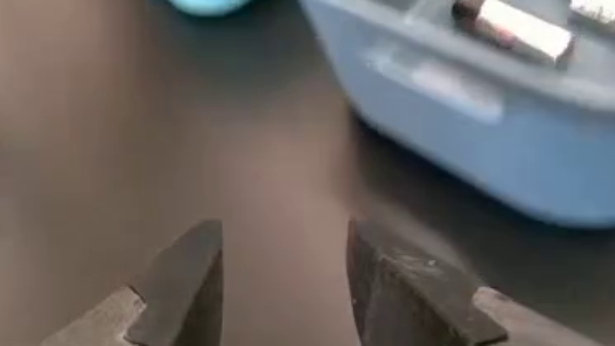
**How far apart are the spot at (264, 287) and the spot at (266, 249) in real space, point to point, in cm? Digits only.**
1.5

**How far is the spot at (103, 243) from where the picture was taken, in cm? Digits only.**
21.9

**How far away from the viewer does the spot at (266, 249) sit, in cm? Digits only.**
20.5

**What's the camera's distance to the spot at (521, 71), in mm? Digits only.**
129

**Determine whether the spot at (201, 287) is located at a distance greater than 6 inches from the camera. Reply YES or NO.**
NO

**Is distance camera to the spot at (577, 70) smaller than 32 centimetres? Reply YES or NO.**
YES

